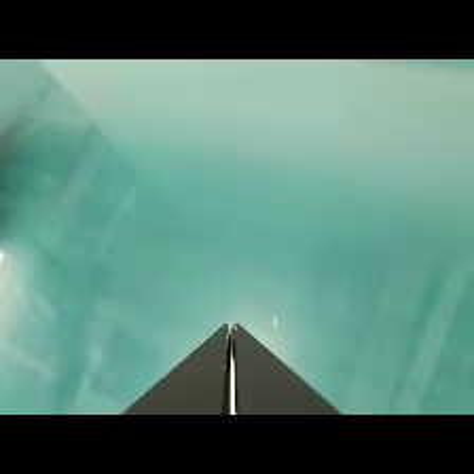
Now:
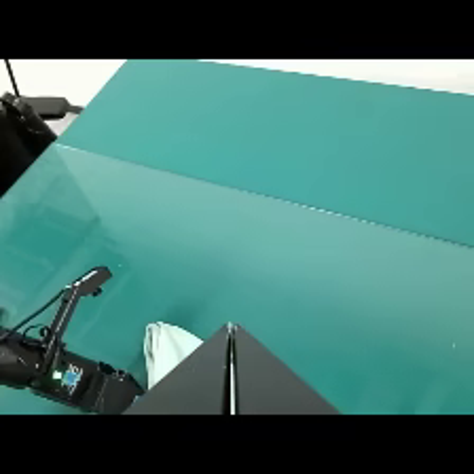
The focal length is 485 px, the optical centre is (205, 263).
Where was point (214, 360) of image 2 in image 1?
on the gripper
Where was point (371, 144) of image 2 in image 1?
out of view
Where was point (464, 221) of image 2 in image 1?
out of view
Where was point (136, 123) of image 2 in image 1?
out of view
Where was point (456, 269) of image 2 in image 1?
out of view
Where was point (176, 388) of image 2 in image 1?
on the gripper
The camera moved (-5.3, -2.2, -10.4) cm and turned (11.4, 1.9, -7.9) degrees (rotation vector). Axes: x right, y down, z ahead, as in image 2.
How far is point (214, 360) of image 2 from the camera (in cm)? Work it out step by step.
Same point in image 1: it moves with the camera, so can't triangulate
Estimated depth: about 13.6 cm
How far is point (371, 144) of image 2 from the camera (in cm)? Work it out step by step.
Same point in image 1: out of view, so can't triangulate
Estimated depth: about 84.0 cm
